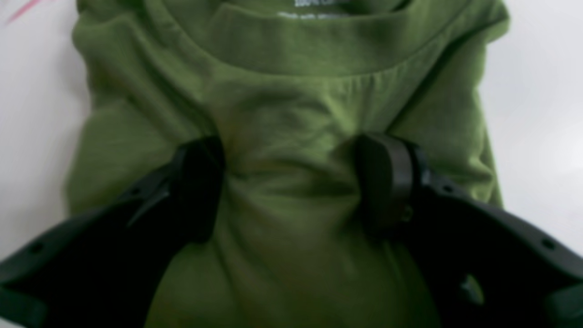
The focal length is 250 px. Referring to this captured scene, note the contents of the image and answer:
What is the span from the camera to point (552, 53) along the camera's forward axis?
10.4 centimetres

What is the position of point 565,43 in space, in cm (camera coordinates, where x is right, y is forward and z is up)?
(11.4, 10.2, 5.3)

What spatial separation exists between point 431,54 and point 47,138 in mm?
203

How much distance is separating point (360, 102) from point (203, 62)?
0.219ft

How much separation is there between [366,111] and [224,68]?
0.060 m

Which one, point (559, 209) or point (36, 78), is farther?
point (36, 78)

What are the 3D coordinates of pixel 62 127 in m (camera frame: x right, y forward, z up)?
(-0.132, 0.138, 0.022)

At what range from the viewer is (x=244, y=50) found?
101 mm

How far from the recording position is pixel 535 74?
10.5 cm

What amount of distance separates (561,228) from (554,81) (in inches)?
2.44

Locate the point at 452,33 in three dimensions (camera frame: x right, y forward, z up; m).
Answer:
(0.061, 0.096, 0.052)

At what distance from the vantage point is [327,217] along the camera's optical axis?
0.089 meters

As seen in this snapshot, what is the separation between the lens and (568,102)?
10.2cm

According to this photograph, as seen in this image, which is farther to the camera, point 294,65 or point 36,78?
point 36,78

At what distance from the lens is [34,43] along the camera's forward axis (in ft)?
0.464

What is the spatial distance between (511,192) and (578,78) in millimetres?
56

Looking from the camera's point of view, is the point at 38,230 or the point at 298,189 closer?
the point at 298,189

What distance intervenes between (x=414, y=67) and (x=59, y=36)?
19.1 centimetres

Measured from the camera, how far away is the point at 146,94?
0.105 meters

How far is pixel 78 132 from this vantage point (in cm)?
13.6

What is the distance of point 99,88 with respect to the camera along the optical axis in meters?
0.111
